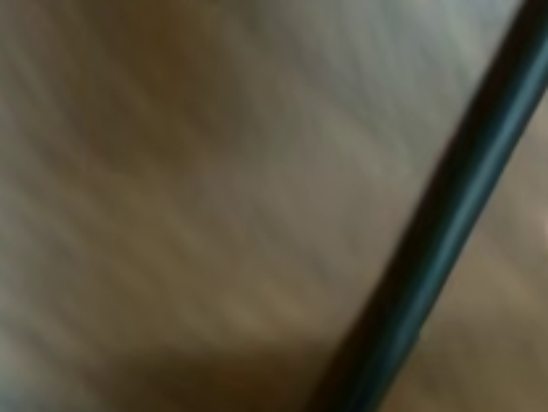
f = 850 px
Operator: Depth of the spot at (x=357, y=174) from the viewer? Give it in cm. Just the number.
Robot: 8.4
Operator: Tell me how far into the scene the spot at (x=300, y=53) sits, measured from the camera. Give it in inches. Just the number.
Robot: 3.1
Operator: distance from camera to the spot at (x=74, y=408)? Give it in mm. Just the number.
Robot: 88
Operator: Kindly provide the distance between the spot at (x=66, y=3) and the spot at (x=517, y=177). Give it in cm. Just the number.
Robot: 4.6
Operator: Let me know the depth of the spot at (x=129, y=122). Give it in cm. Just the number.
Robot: 8.0
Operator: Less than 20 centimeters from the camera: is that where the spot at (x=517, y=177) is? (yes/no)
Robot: Yes
